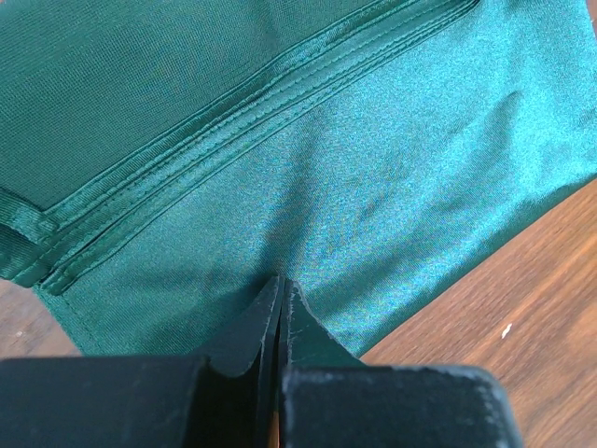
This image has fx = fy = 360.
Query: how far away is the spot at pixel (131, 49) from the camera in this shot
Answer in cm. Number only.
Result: 11.6
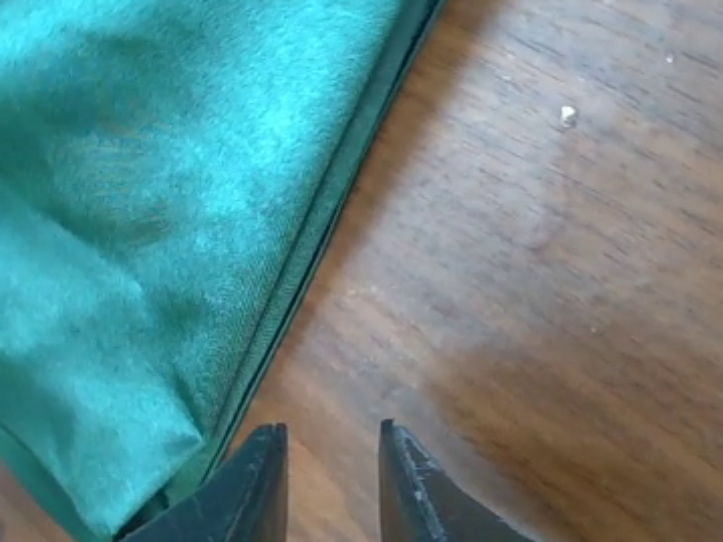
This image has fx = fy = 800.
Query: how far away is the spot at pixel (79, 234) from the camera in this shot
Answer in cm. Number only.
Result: 21.0
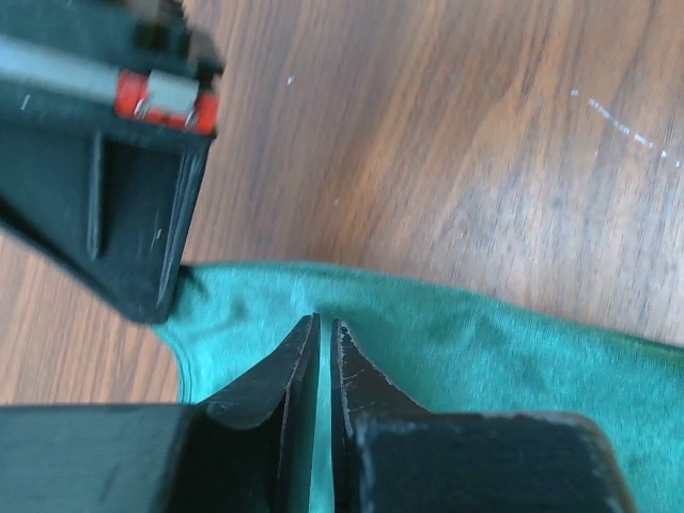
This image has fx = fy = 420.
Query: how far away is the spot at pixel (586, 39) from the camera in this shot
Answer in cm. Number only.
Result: 15.4
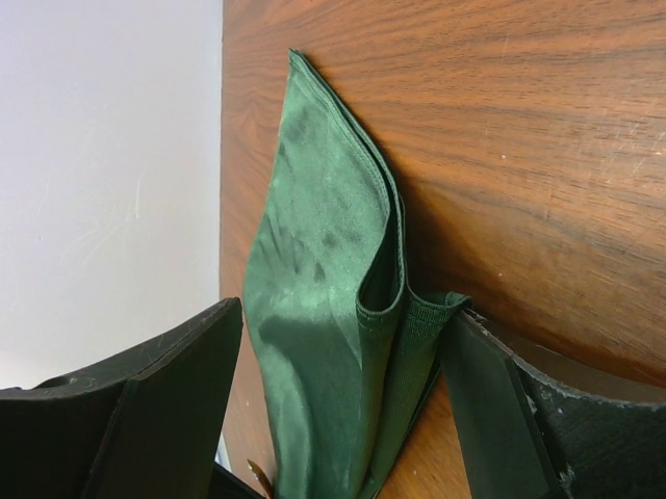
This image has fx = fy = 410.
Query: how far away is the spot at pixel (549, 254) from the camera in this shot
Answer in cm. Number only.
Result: 11.1
